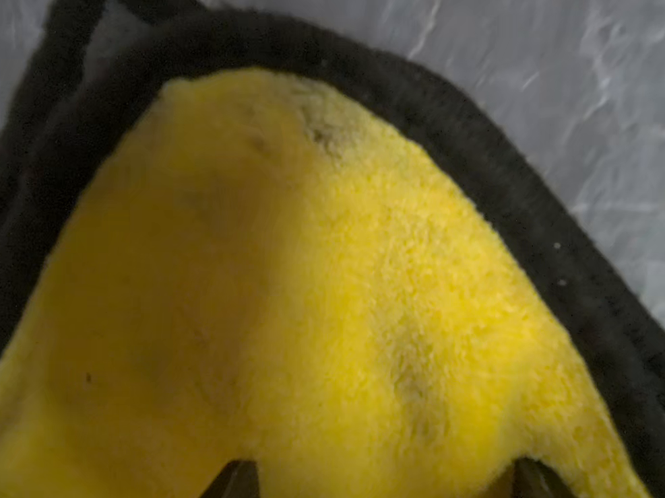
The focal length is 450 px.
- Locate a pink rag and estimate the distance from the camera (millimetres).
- I don't see the pink rag anywhere in the frame.
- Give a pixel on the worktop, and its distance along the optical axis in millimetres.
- (651, 32), 72 millimetres
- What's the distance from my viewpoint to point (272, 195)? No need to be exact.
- ~97 millimetres
